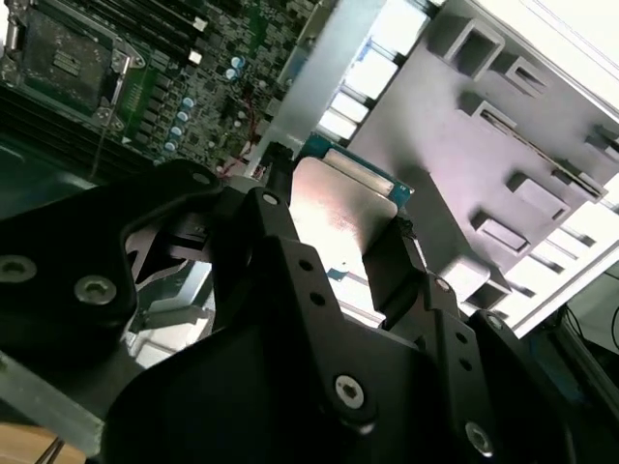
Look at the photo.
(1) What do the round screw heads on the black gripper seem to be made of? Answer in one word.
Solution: Metal
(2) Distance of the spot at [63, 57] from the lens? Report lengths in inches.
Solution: 11.2 inches.
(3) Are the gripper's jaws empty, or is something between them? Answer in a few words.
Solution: Something is between them
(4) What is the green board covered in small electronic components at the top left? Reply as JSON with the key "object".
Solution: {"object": "circuit board"}
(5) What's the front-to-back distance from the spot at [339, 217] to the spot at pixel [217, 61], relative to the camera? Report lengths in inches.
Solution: 5.4 inches.
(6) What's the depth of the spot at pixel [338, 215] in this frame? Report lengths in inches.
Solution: 5.8 inches.
